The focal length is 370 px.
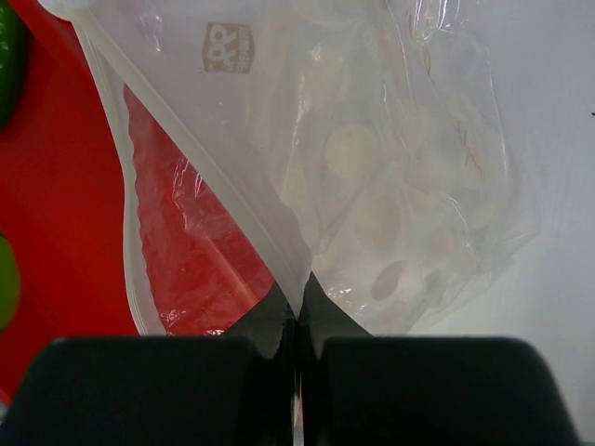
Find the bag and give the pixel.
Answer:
[401,186]

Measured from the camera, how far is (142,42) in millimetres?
264

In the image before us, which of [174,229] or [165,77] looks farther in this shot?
[174,229]

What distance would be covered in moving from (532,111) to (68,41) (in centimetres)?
34.7

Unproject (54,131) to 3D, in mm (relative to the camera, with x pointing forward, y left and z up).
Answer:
(330, 226, 88)

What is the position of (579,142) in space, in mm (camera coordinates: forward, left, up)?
(256, -198, 60)

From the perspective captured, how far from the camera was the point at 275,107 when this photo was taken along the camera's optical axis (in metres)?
0.28

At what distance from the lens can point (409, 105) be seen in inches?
10.44

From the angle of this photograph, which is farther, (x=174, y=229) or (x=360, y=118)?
(x=174, y=229)

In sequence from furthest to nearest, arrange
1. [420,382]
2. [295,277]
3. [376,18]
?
[376,18] → [295,277] → [420,382]

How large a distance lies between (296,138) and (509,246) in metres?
0.19

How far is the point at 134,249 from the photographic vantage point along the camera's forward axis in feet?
1.01

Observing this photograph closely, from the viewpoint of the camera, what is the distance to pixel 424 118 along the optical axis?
26.7cm

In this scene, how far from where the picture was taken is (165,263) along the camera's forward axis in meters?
0.31

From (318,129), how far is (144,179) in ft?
0.48

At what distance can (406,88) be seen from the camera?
262 millimetres

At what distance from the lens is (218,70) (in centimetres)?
27.0

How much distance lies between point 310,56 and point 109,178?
0.21 metres
